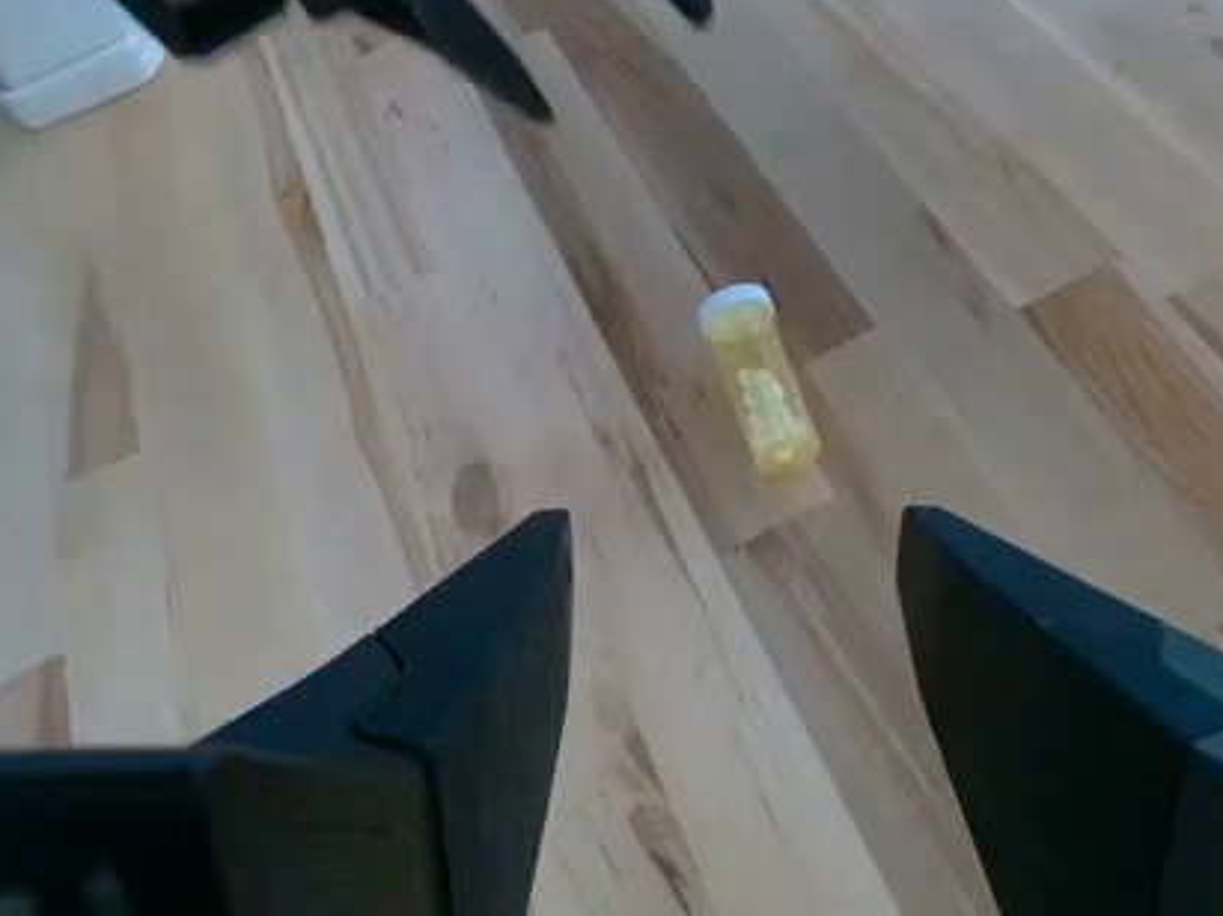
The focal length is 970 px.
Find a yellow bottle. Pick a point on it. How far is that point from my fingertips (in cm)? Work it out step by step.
Where the fingertips would meet: pixel (751, 545), depth ≈ 10.9 cm
Yellow bottle: pixel (736, 310), depth ≈ 33.4 cm
Forward = object depth - fingertip depth = 33.4 - 10.9 = 22.5 cm
Right of the fingertips ≈ 1.6 cm
Down from the fingertips ≈ -4.3 cm
Total distance = √(forward² + right² + down²) = √(22.5² + 1.6² + (-4.3)²) = 23.0 cm
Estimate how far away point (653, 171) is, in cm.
40.2
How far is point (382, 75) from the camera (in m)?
0.467
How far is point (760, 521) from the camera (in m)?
0.315
